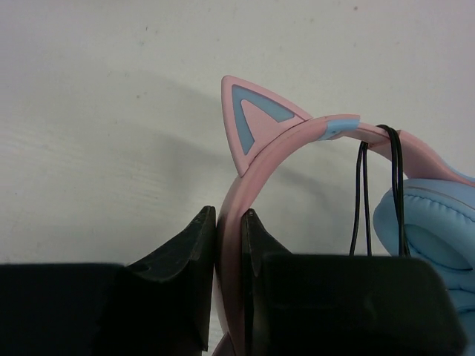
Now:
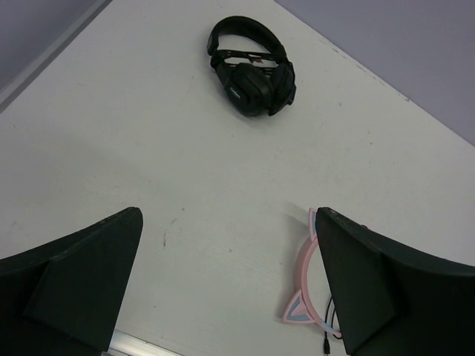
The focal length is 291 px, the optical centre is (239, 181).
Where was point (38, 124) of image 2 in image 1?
out of view
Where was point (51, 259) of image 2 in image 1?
on the gripper
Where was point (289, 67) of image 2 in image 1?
out of view
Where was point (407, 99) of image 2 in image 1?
out of view
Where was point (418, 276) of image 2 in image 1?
on the gripper
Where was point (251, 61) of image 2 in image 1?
out of view
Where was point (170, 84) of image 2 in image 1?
out of view
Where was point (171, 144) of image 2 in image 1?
out of view
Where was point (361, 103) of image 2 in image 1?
out of view
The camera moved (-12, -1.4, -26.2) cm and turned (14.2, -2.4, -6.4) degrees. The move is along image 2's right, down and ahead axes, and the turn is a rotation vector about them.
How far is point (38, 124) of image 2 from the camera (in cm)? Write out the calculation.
In image 1: out of view, so can't triangulate
Depth: about 37.8 cm
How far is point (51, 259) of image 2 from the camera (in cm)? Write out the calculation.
In image 1: it moves with the camera, so can't triangulate
Depth: about 8.4 cm
